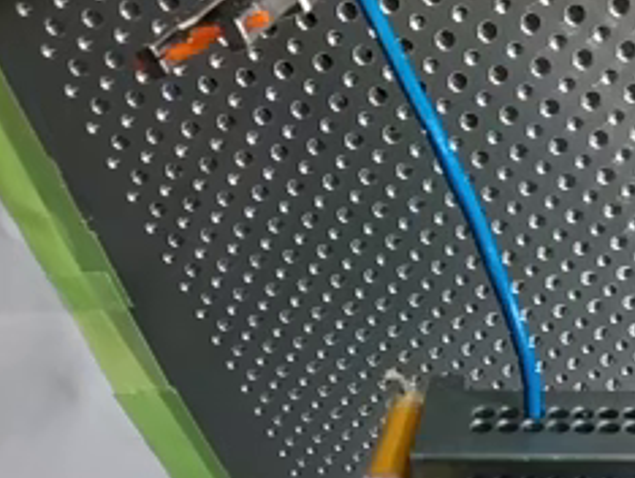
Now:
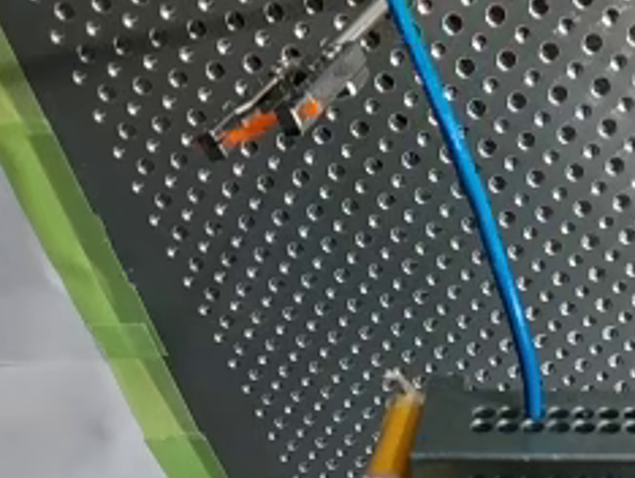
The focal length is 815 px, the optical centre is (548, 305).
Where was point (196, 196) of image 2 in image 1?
[155, 138]
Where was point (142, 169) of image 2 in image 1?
[97, 109]
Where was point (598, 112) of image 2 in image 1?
[573, 42]
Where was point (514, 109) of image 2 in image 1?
[484, 40]
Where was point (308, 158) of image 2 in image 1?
[269, 95]
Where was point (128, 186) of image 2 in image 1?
[83, 126]
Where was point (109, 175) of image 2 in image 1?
[62, 115]
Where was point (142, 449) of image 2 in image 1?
[111, 404]
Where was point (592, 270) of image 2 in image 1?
[570, 212]
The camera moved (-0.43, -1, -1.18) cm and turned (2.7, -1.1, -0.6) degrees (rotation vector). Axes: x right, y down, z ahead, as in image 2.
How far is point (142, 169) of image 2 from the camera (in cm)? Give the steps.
Same point in image 1: (97, 109)
Lens distortion: small
Without the rotation = (97, 109) rotated by (-2.7, 1.1, 0.6) degrees = (124, 146)
Shift in y = 146 - 169 = -23 px
Pixels from centre = 146 - 305 = -159 px
Depth = (focal length × move down - pixels from centre × move ahead) / shift = (815 × (-1) - (-159) × (-1.18)) / (-23) = (-815 - 187.62) / (-23) = -1002.62 / (-23) = 43.6 cm
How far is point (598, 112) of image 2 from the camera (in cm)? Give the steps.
Same point in image 1: (573, 42)
Lens distortion: small
Without the rotation = (573, 42) rotated by (-2.7, 1.1, 0.6) degrees = (591, 84)
Shift in y = 84 - 112 = -28 px
Pixels from centre = 84 - 305 = -221 px
Depth = (focal length × move down - pixels from centre × move ahead) / shift = (815 × (-1) - (-221) × (-1.18)) / (-28) = (-815 - 260.78) / (-28) = -1075.78 / (-28) = 38.4 cm
